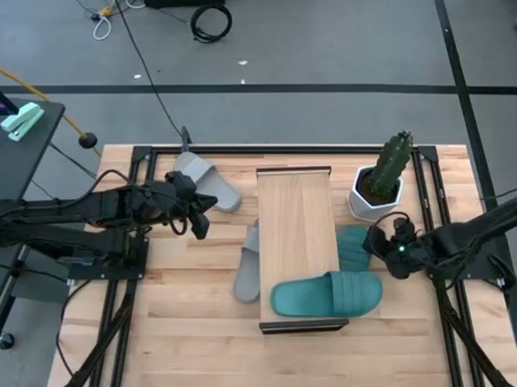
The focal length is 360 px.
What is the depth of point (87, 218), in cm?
70.8
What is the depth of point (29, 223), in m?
0.71
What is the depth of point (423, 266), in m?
0.79
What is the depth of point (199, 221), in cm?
78.8
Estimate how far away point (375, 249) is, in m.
0.87
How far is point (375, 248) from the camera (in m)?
0.87
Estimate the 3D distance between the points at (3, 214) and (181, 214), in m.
0.33
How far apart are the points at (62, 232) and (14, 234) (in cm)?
9.6
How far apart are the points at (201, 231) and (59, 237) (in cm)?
33.5
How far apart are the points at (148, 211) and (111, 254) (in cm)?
26.0
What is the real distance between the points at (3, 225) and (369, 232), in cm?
77.7
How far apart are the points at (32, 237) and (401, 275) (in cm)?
80.6
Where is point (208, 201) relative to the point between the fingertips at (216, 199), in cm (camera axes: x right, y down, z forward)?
-1.3, 0.6, -3.4
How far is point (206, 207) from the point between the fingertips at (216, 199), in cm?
4.0
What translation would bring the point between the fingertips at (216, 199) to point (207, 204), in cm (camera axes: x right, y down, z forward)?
-1.5, 1.1, -3.9
